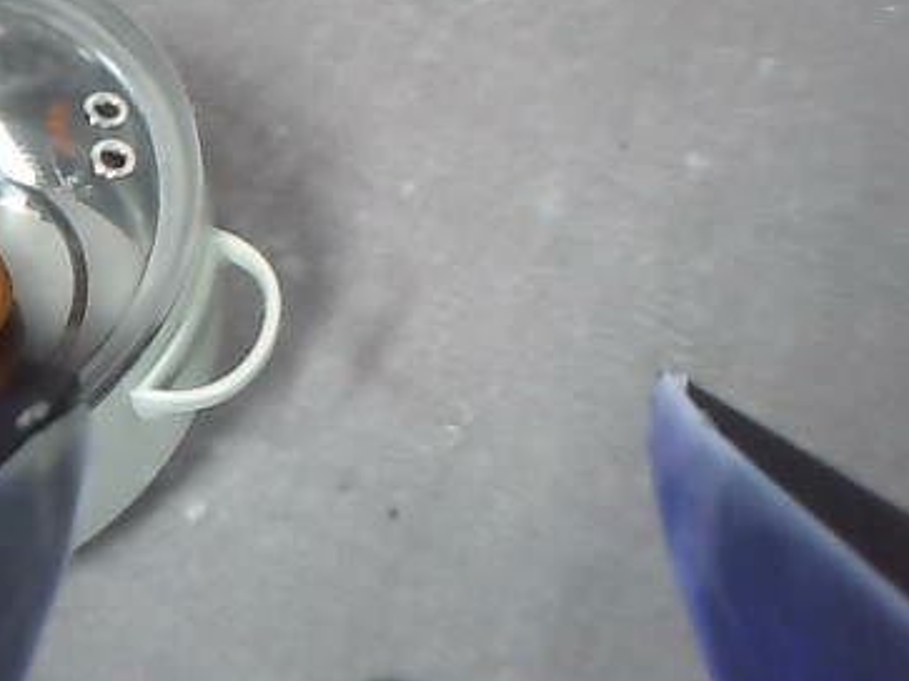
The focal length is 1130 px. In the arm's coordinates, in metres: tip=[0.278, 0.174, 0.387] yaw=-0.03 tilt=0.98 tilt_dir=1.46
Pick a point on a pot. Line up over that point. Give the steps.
Pot: pixel (166, 336)
Spot straight below the gripper: below the image
Error right in the image ≈ -0.040 m
Error up in the image ≈ 0.125 m
Image right, in the arm's axes = (cos(yaw), sin(yaw)) = (cos(-0.03), sin(-0.03)) = (1.000, -0.030)
Image up, in the arm's axes = (-sin(yaw), cos(yaw)) = (0.030, 1.000)
Move = error right * image right + error up * image up = -0.040 * (1.000, -0.030) + 0.125 * (0.030, 1.000) = (-0.036, 0.126) m
Target = tip + move = (0.278, 0.174) + (-0.036, 0.126) = (0.242, 0.300) m
Length of the move = sqrt((-0.036)^2 + 0.126^2) = 0.131 m
Lined up before moving (within 0.02 m)? 0.131 >= 0.02, so no
